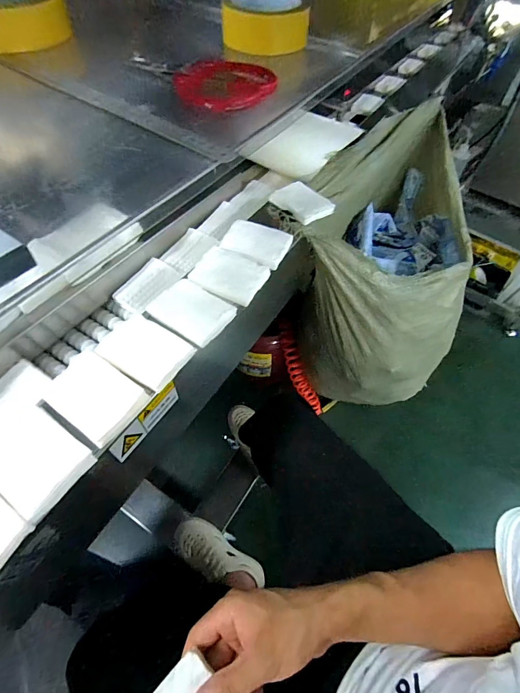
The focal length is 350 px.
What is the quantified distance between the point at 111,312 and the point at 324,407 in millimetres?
976

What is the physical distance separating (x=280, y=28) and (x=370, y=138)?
15.24 inches

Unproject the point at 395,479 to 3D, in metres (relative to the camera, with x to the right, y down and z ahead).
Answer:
(0.561, 0.551, 1.443)

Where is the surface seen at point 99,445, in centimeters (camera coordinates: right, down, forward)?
(-16.7, 10.3, 36.2)

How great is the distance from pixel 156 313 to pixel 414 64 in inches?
53.64

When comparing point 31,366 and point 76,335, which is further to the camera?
point 76,335

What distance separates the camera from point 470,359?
169.9cm

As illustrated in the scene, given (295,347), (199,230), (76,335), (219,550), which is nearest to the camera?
(76,335)

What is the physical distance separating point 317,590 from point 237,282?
14.58 inches

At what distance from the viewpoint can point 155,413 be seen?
42.8 centimetres

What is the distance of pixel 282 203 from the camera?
599mm

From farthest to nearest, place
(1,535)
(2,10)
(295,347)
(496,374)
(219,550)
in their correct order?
(496,374) > (295,347) > (219,550) > (2,10) > (1,535)

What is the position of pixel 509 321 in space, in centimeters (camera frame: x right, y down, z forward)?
(112.1, -11.3, 156.3)

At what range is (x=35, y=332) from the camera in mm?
510

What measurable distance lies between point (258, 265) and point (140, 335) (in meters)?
0.20

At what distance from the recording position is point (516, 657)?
8.56 inches

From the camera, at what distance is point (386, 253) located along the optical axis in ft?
2.81

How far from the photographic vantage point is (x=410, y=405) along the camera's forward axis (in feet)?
5.16

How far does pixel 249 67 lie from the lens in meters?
0.36

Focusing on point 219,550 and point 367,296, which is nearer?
point 367,296

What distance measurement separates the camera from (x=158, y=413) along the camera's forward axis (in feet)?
1.42

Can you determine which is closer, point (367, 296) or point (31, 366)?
point (31, 366)

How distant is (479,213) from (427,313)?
3.222 feet
